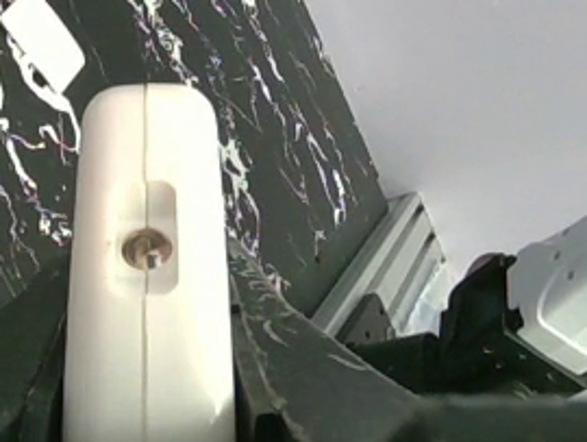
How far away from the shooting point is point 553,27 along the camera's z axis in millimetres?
775

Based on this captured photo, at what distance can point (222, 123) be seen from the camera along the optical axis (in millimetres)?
560

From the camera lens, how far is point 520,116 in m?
0.814

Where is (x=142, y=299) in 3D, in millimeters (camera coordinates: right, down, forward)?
(-15, 8, 85)

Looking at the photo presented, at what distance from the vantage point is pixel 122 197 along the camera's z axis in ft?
0.298

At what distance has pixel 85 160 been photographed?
95mm

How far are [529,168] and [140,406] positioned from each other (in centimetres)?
79.0

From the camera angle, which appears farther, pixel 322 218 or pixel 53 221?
pixel 322 218

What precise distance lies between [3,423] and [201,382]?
0.020m

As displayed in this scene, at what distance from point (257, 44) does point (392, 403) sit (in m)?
0.585

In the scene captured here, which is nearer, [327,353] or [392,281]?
[327,353]

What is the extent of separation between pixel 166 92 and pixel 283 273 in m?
0.481

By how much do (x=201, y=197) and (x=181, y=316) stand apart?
0.048 feet

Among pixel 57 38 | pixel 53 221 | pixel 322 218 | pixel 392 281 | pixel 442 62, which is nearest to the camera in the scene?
pixel 53 221

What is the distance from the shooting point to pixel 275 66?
66.4 centimetres

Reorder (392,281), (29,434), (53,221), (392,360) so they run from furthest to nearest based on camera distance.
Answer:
(392,281), (392,360), (53,221), (29,434)

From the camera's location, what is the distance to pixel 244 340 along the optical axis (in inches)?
3.86

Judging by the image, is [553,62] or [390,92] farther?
[390,92]

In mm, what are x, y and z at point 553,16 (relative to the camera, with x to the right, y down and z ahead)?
(226, -181, 771)

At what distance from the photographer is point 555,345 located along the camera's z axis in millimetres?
502

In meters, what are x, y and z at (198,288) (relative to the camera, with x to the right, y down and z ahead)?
(-0.010, 0.007, 0.086)

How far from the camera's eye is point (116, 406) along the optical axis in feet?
0.261

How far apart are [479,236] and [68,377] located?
2.680ft
